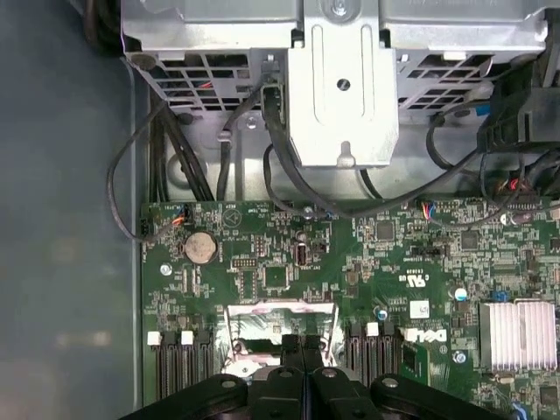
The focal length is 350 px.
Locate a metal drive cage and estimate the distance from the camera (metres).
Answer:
(342, 87), 0.155 metres

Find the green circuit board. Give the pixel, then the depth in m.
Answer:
[262,262], 0.230 m

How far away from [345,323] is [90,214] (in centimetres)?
16.6

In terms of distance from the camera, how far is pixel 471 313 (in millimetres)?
233

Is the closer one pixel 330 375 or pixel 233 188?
pixel 330 375

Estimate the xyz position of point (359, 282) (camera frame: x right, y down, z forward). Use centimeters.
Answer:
(5.4, 4.6, 23.2)

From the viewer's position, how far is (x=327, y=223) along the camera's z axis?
0.23m

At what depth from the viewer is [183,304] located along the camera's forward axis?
22.8cm

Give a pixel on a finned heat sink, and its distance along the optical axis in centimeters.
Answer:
[520, 333], 22.4 centimeters

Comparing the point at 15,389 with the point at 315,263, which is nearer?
the point at 15,389

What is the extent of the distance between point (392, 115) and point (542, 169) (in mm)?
139

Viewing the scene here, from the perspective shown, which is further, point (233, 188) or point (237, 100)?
point (233, 188)

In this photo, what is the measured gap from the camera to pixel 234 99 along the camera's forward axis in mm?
217

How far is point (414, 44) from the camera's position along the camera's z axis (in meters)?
0.16

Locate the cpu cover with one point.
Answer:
(280, 310)

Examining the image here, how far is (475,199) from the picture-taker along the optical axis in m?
0.23

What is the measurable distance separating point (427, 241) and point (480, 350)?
82 mm

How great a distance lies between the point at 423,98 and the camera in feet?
0.72

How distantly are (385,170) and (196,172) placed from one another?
0.437 ft

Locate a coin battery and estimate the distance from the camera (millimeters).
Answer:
(199, 248), 223 millimeters

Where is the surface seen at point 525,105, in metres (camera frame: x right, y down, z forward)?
(0.116, -0.051, 0.161)

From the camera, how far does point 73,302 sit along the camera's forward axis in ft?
0.50
